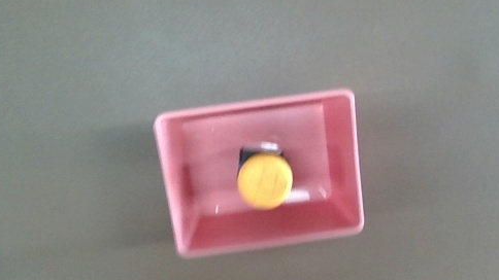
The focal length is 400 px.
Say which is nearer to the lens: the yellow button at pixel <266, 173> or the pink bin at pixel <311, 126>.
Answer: the yellow button
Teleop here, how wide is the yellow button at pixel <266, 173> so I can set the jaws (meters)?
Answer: 0.039 m
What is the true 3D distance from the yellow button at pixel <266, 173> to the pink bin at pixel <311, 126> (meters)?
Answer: 0.098 m
